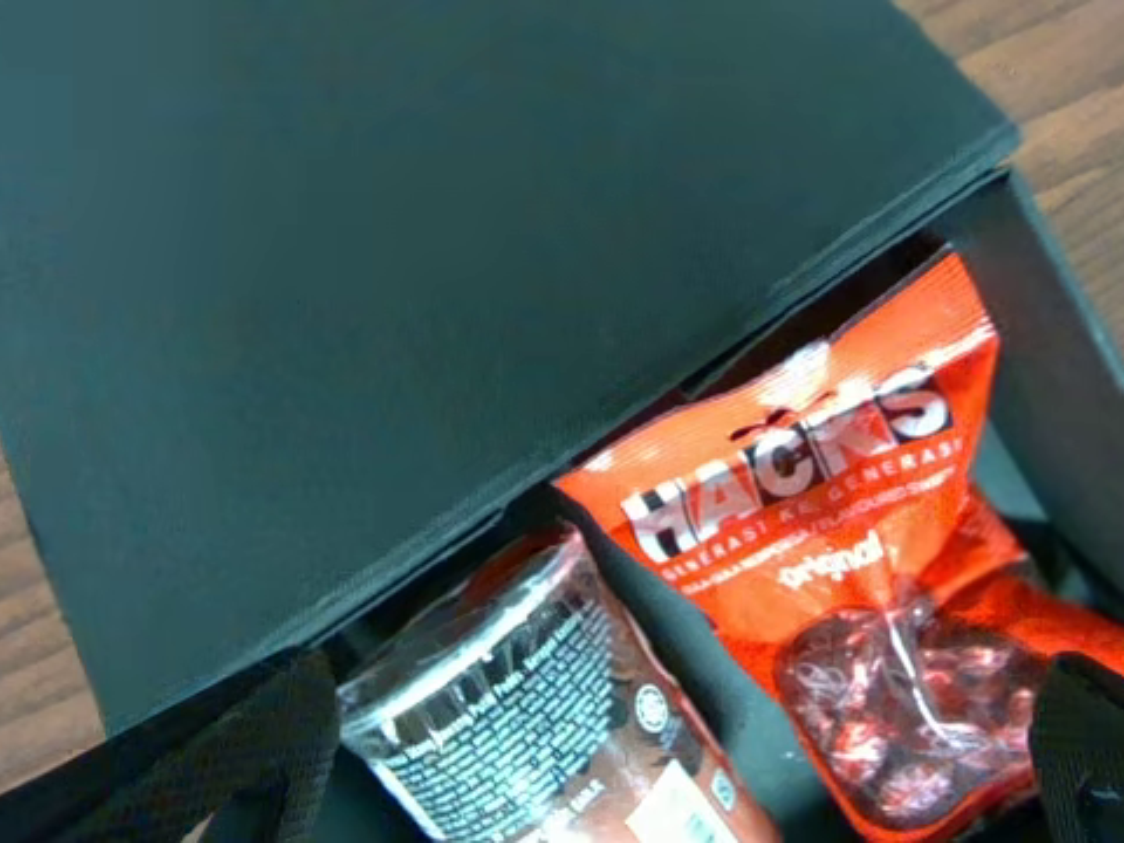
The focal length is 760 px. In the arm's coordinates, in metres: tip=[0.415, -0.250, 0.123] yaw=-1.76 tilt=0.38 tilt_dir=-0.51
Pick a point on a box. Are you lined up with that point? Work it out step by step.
Box: pixel (347, 244)
Where the gripper would land: (622, 509)
Error right in the image: about -0.058 m
Error up in the image: about 0.063 m
Image right, in the arm's axes = (cos(yaw), sin(yaw)) = (cos(-1.76), sin(-1.76)) = (-0.188, -0.982)
Image up, in the arm's axes = (-sin(yaw), cos(yaw)) = (0.982, -0.188)
Move = error right * image right + error up * image up = -0.058 * (-0.188, -0.982) + 0.063 * (0.982, -0.188) = (0.073, 0.045) m
New position = tip + move = (0.415, -0.250) + (0.073, 0.045) = (0.488, -0.205) m
Distance to move = sqrt(0.073^2 + 0.045^2) = 0.086 m
Lined up (within 0.02 m)? 0.086 >= 0.02, so no
